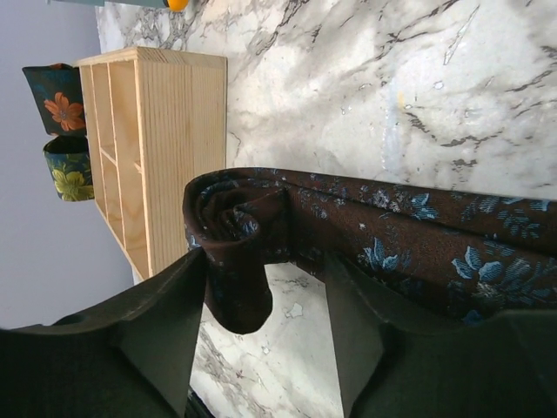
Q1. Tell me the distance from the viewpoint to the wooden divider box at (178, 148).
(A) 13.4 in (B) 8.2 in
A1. B

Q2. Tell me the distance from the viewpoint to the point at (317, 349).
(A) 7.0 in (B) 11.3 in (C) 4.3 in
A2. A

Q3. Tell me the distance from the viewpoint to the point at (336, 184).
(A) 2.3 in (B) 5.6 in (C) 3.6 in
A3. B

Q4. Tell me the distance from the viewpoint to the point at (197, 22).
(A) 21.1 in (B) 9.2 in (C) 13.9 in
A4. B

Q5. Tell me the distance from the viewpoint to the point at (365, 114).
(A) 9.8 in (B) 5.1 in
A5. B

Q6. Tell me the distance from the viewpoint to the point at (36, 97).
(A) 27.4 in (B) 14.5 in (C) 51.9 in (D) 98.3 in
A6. B

